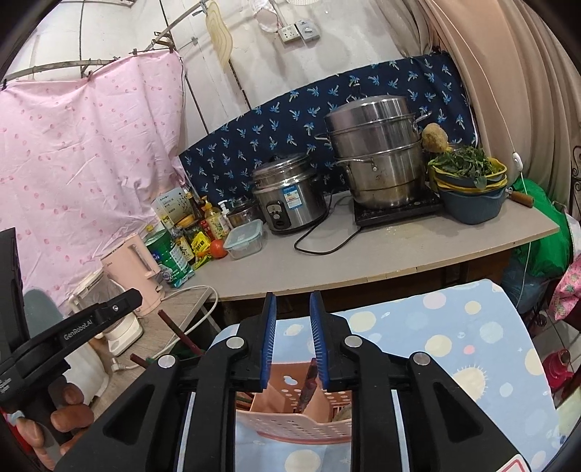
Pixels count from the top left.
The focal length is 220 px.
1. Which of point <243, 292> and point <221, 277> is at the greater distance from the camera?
point <221, 277>
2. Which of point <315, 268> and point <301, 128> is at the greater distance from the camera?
point <301, 128>
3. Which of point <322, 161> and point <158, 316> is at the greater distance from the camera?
point <322, 161>
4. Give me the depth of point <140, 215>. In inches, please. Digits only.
33.7
